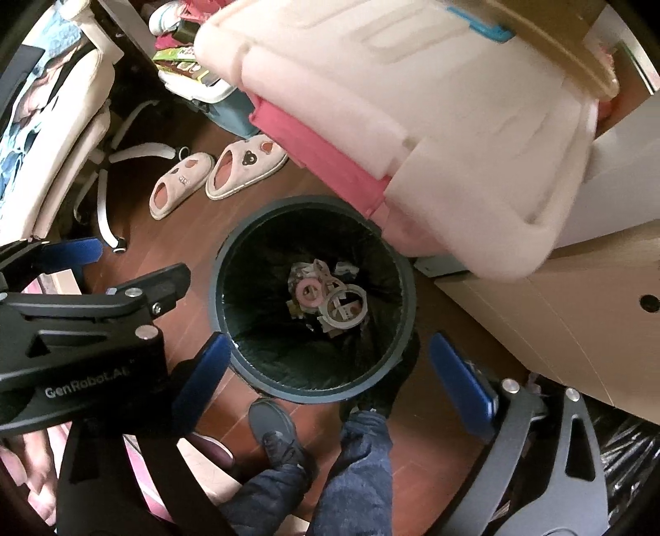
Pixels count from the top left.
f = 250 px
- what's the real distance the dark round trash bin located at (214, 297) to the spot at (258, 274)
- My estimate is 114 millimetres.
- Depth of the spot at (258, 274) from the viewer?
- About 421 millimetres from the camera.
- Between the dark round trash bin located at (214, 297) and the spot at (411, 53), which is nearer the lens?
- The spot at (411, 53) is closer to the camera.
- The spot at (226, 379) from the spot at (411, 53), distance?
- Best guess: 730 millimetres.
- Camera distance of the spot at (216, 265)?
- The depth is 318 millimetres.
